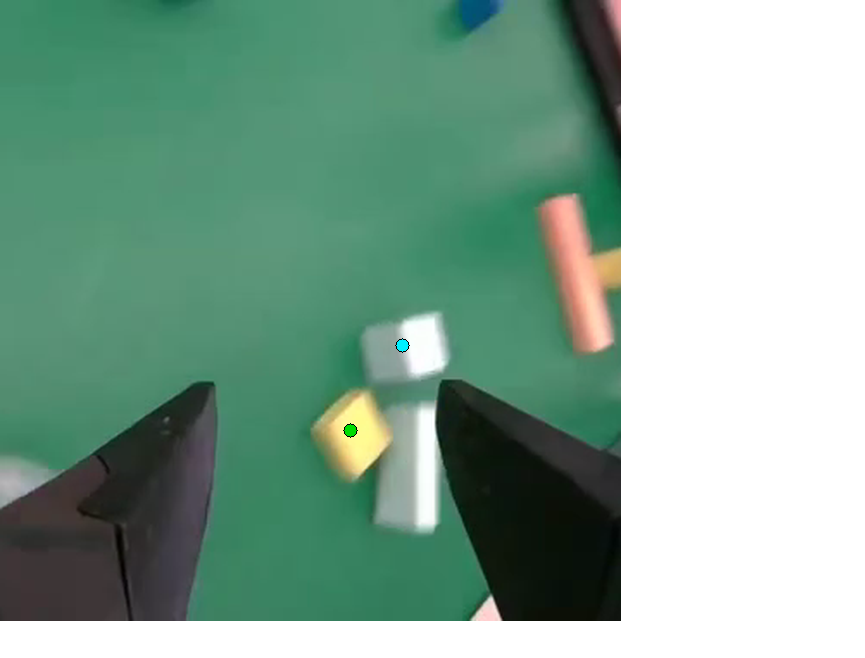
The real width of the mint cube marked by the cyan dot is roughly 3.2 cm.
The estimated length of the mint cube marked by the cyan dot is 4.6 cm.
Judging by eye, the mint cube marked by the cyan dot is 28.7 cm from the camera.
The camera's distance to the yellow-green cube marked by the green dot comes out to 27.9 cm.
